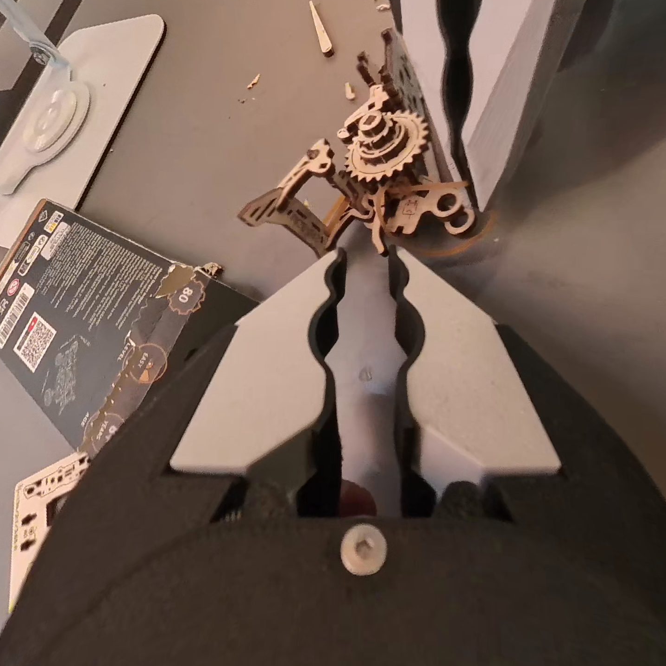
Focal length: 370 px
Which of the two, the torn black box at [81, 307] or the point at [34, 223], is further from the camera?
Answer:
the point at [34, 223]
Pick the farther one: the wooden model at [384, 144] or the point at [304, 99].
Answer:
the point at [304, 99]
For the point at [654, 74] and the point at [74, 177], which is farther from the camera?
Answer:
the point at [74, 177]
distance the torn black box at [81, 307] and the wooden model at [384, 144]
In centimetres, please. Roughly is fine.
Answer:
18 cm
